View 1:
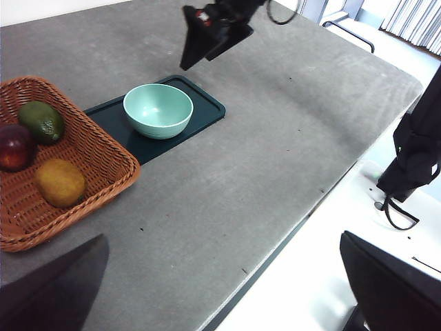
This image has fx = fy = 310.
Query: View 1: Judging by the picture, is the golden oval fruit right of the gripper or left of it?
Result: Left.
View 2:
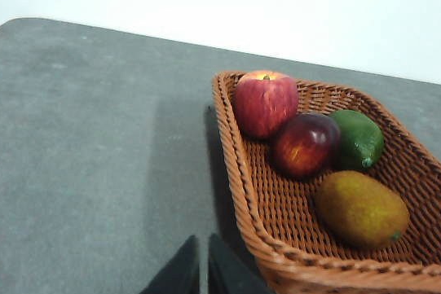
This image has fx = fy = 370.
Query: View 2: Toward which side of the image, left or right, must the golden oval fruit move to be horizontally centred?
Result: Left.
